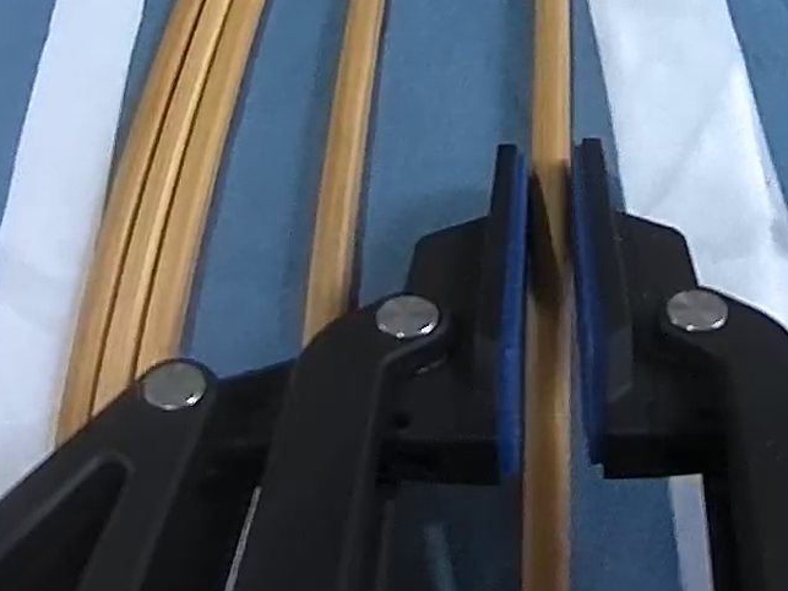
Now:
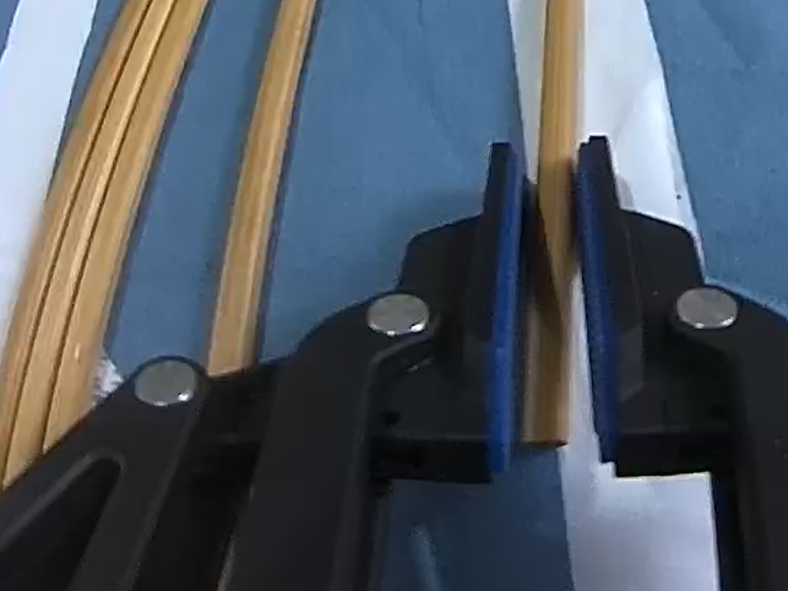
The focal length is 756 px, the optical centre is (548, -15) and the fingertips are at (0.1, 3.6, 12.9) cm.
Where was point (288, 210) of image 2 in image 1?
[375, 196]
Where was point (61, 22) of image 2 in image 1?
[109, 6]
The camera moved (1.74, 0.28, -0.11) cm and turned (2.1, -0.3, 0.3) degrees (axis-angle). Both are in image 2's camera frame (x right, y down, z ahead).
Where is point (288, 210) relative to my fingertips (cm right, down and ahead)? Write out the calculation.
Match in image 1: (375, 196)
Lens distortion: too large to triangulate
Depth by eye ≈ 12.9 cm
Right of the camera ≈ -4.8 cm
Down from the camera ≈ 4.1 cm
From the fingertips = (right, down, depth) - fingertips = (-4.8, 4.1, 12.9) - (0.1, 3.6, 12.9) = (-4.9, 0.5, 0.0) cm
Would closing now pinch that exact spot? maybe
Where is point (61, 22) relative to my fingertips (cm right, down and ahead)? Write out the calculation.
Match in image 1: (109, 6)
Lens distortion: too large to triangulate
Depth by eye ≈ 16.2 cm
Right of the camera ≈ -12.3 cm
Down from the camera ≈ 0.9 cm
From the fingertips = (right, down, depth) - fingertips = (-12.3, 0.9, 16.2) - (0.1, 3.6, 12.9) = (-12.4, -2.7, 3.3) cm
Would closing now pinch that exact spot? no
